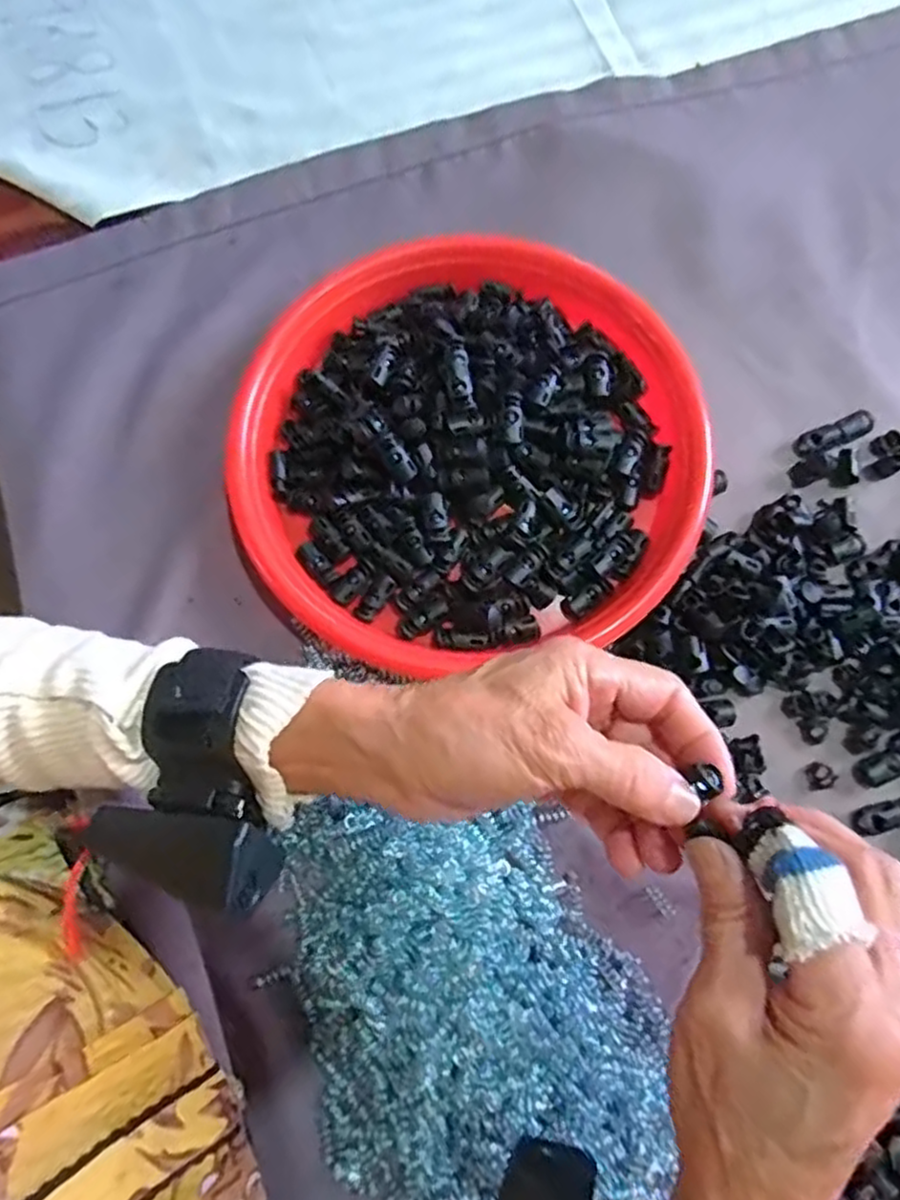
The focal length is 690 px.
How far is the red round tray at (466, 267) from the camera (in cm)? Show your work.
Endpoints: (223, 457), (711, 457)
Actual span ≈ 27.1 cm
Span in pixels = 711 - 223 = 488 px
Depth = focal length * actual span / span in pixels = 690 * 27.1 / 488 = 38.3 cm
